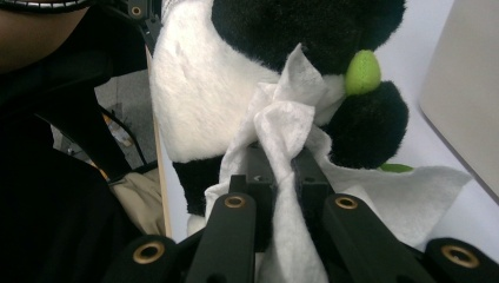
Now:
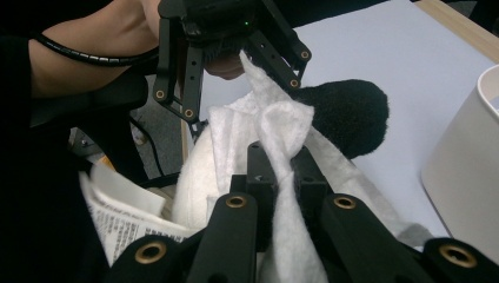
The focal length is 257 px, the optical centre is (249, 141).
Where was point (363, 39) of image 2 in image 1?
out of view
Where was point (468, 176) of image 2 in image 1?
[477, 76]
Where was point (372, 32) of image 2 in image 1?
out of view
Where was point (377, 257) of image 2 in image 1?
on the gripper
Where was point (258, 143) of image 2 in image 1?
moved
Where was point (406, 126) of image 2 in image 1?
[397, 60]
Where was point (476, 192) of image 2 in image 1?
[488, 93]
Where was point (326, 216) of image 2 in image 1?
on the gripper
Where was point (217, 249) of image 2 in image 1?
on the gripper
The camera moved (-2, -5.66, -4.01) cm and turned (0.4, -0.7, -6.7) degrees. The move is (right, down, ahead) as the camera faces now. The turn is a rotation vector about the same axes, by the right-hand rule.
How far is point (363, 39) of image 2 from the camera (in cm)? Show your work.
In image 1: out of view, so can't triangulate
Depth: about 49.3 cm
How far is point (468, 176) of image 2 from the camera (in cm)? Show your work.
In image 1: (477, 76)
Lens distortion: small
Corrected for the turn = (477, 76) rotated by (-0.4, 0.7, 6.7) degrees = (488, 105)
Parallax in y = 105 - 176 = -71 px
Pixels from centre = 105 - 141 = -36 px
Depth = (focal length * move down - pixels from centre * move ahead) / parallax = (257 * (-5.66) - (-36) * (-4.01)) / (-71) = (-1454.62 - 144.36) / (-71) = -1598.98 / (-71) = 22.5 cm
